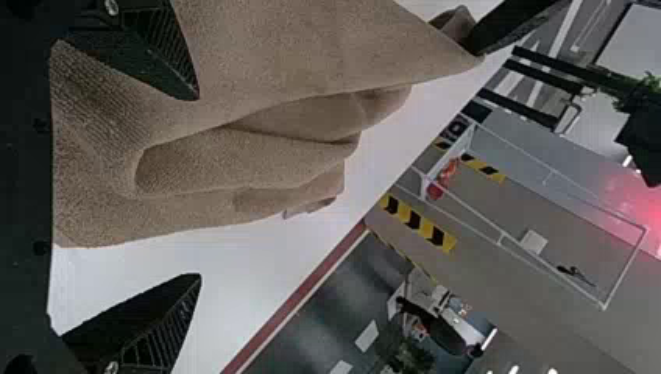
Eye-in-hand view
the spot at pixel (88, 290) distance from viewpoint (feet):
0.9
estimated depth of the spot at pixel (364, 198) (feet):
2.1
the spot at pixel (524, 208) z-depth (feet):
7.3
